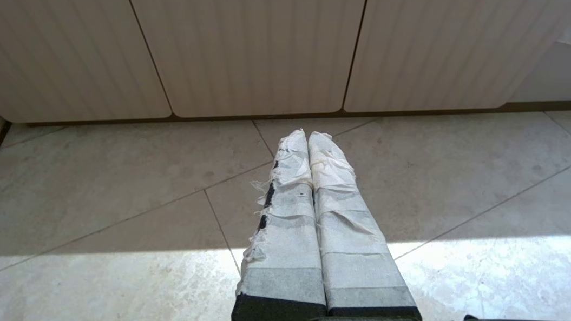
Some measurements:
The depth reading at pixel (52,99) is 81.0 cm.
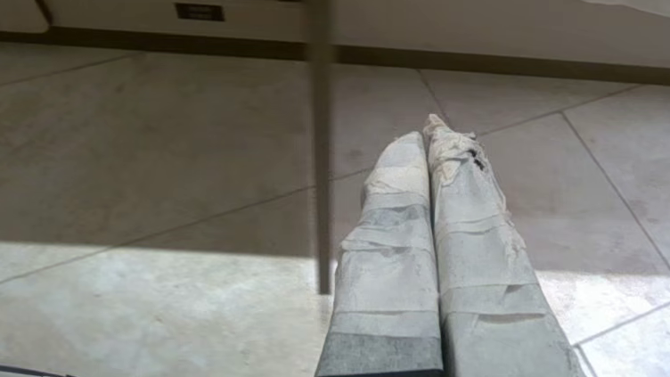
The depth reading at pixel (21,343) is 72.5 cm.
